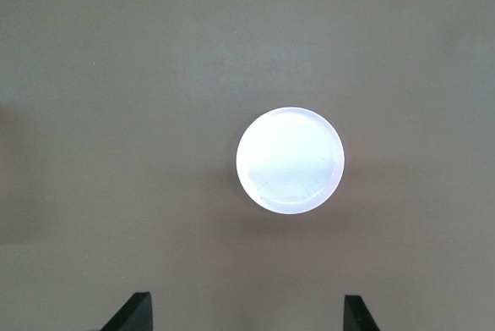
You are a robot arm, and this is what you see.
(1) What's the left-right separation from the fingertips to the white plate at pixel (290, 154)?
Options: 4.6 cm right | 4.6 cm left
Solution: 4.6 cm right
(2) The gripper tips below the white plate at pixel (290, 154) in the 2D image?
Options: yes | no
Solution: yes
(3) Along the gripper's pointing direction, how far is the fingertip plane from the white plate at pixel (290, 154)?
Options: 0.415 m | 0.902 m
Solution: 0.415 m
